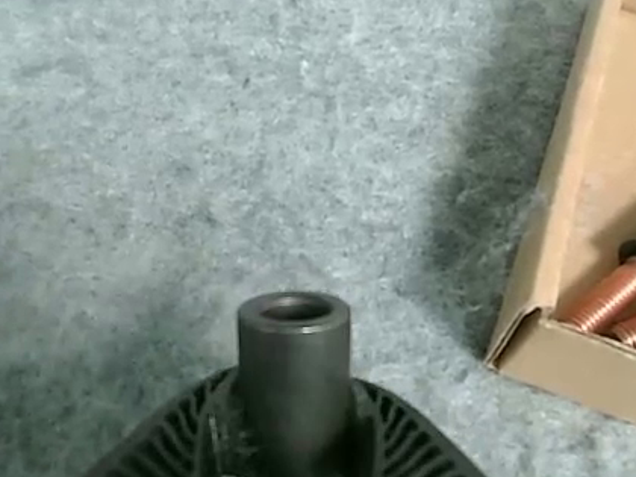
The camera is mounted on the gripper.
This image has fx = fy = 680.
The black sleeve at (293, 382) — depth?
4.2 in

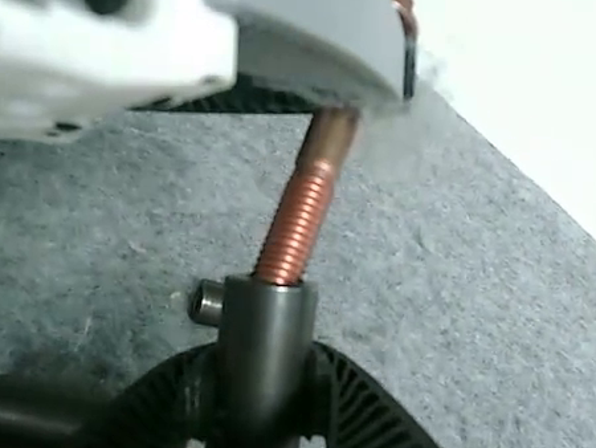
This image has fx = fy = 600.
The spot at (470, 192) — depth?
15.2 in

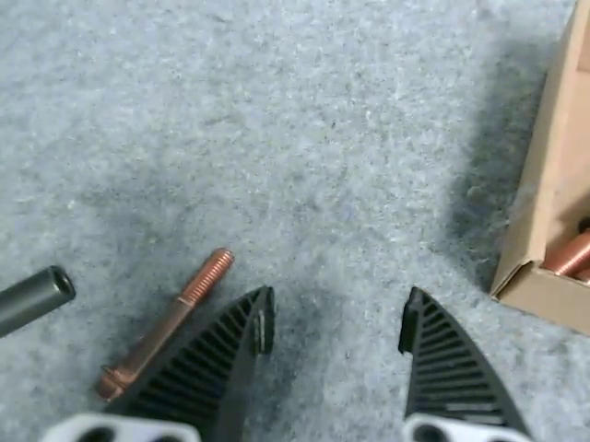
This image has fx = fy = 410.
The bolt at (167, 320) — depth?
6.5 in

